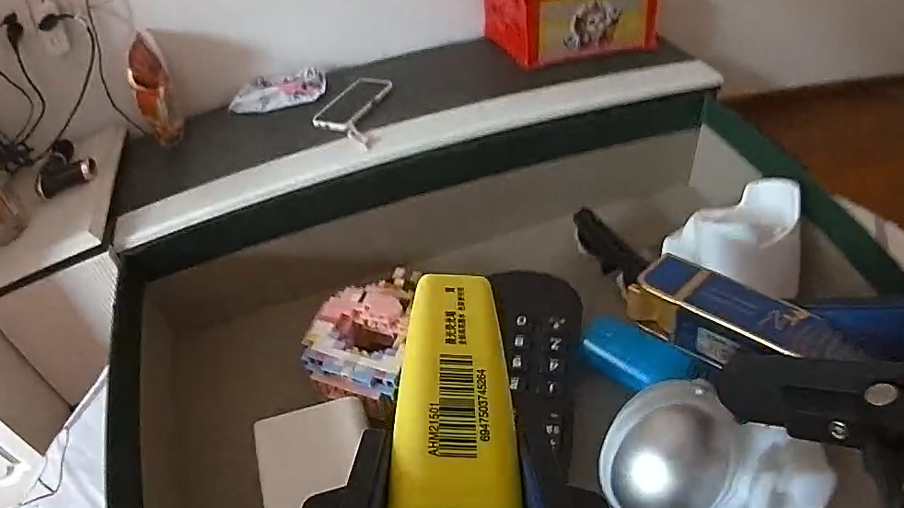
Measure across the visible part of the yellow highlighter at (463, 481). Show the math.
True size ≈ 2.4 cm
Endpoints: (389, 481), (519, 481)
Apparent size = 519 − 389 = 130 px
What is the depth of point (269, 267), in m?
0.227
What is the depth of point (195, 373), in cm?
21.6
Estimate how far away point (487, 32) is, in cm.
113.7
